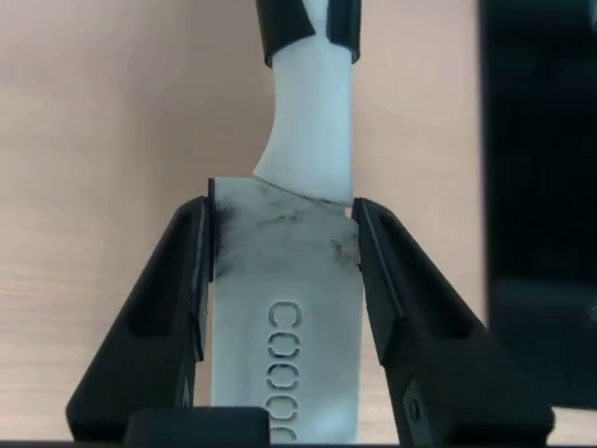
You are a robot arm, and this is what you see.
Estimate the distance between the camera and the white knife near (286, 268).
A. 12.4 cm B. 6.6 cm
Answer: A
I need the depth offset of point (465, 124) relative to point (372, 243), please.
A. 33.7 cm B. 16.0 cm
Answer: B
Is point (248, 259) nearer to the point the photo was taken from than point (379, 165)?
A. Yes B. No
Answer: A
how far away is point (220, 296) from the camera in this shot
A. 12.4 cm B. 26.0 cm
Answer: A
